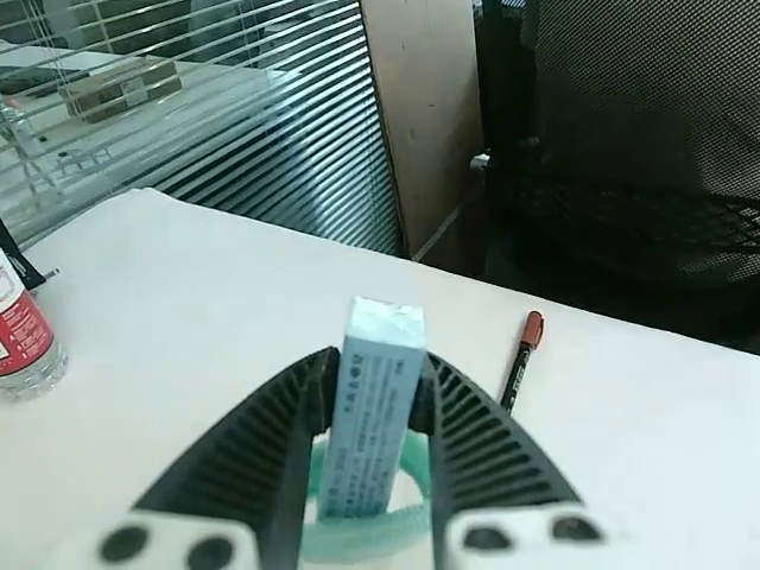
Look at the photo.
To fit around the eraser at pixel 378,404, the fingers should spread 17 millimetres.
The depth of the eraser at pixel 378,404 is 124 millimetres.
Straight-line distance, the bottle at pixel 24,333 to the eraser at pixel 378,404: 402 millimetres.
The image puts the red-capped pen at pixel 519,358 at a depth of 421 millimetres.
